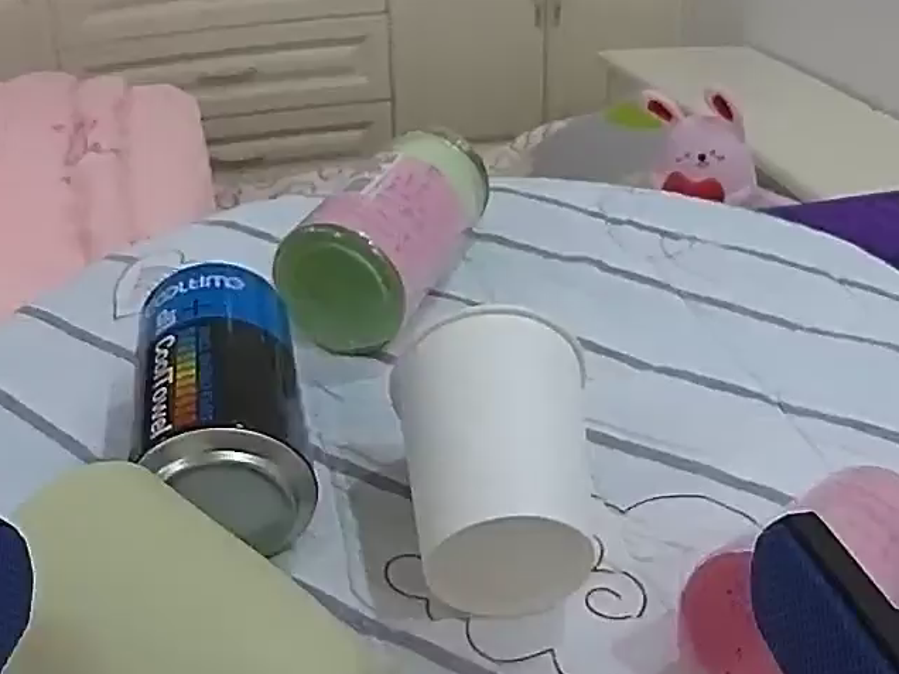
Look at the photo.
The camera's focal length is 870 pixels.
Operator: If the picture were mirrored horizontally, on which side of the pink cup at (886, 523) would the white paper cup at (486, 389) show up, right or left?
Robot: Right
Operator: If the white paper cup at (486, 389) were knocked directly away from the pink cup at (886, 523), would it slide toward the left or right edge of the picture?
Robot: Left
